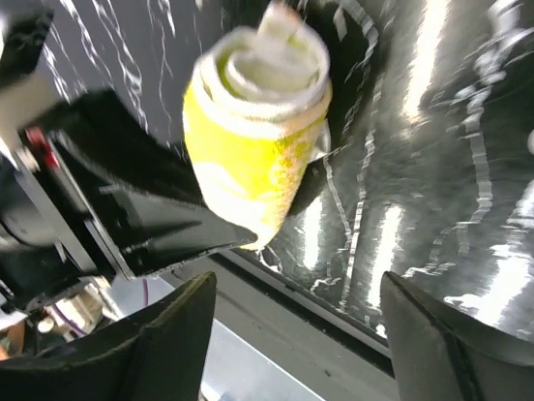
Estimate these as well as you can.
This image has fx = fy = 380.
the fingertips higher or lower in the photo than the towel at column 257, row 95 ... lower
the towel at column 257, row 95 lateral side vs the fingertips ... left
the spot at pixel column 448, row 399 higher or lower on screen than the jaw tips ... lower
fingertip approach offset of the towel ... 51 mm
